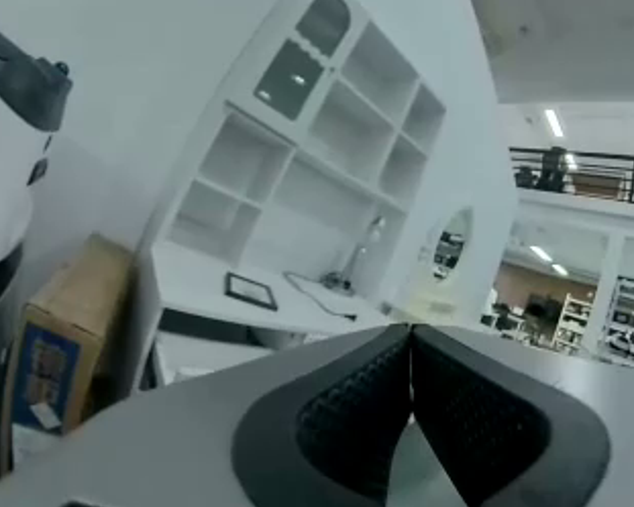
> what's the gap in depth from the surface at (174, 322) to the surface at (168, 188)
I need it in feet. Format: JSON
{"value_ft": 0.6}
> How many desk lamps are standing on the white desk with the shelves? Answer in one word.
One
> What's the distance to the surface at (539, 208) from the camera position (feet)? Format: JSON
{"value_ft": 12.3}
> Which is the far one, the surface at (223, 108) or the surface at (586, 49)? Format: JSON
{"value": "surface at (586, 49)"}
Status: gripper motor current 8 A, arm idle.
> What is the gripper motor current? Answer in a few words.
8 A
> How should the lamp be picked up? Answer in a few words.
Unplug it, then hold its base.
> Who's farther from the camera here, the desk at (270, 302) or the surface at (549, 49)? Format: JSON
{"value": "surface at (549, 49)"}
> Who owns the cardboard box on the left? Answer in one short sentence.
I can't tell who owns it from the photo.
